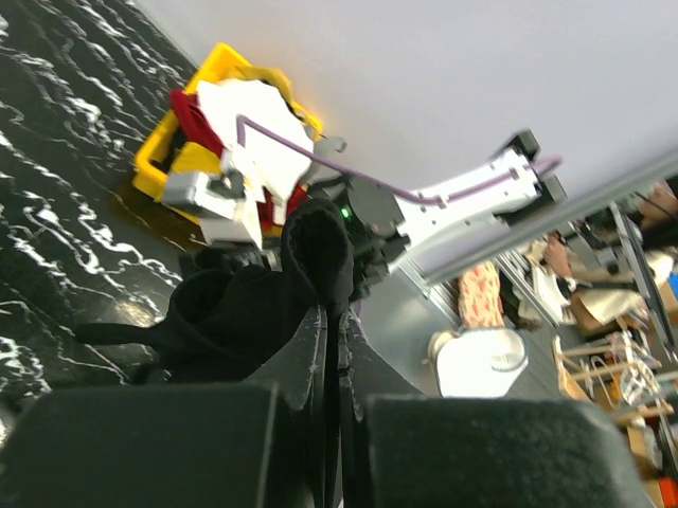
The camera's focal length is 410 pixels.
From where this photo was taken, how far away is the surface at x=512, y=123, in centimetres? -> approx. 74.5 centimetres
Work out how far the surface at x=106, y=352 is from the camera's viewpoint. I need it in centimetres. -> approx. 45.8 centimetres
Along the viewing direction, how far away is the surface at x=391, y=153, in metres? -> approx. 0.850 metres
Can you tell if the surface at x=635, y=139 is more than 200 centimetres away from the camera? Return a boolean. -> false
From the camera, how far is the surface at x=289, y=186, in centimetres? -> approx. 63.4 centimetres
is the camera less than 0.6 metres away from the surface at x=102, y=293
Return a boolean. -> true
